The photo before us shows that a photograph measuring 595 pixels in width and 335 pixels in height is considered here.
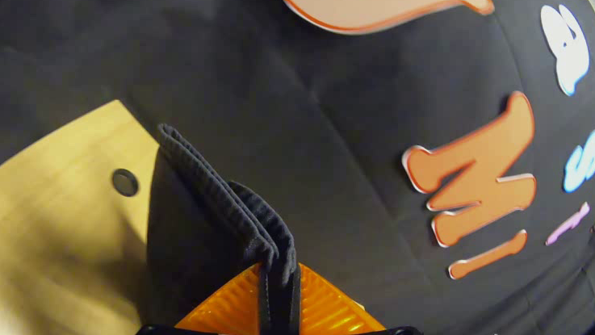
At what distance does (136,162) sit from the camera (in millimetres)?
432

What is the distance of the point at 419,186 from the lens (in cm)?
52.2

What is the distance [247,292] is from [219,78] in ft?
1.40

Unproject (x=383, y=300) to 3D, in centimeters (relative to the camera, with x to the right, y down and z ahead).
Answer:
(33.7, 58.5, 83.9)

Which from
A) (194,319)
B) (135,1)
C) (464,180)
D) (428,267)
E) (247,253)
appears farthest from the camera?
(428,267)

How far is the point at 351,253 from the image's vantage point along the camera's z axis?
67.0 cm

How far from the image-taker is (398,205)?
56.5cm

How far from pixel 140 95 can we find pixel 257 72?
0.868ft

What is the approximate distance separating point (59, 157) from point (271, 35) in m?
0.41

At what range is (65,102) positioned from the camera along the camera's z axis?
41.4 cm

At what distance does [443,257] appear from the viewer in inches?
24.13

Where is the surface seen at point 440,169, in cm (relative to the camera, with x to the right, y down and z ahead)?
(30.4, 0.9, 49.0)

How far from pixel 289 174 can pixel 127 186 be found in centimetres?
31.9

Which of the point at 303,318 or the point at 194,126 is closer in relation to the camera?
the point at 303,318

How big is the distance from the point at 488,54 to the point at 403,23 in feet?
0.61

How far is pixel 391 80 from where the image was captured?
15.89 inches

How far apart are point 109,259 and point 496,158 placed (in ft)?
2.44

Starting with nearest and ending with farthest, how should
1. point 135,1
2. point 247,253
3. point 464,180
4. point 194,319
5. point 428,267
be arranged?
1. point 194,319
2. point 247,253
3. point 135,1
4. point 464,180
5. point 428,267

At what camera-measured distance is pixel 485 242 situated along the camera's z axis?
549 mm

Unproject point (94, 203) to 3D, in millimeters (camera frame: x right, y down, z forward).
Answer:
(-301, 67, 297)

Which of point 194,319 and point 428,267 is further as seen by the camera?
point 428,267

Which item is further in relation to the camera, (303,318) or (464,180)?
(464,180)

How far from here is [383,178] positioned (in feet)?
1.72
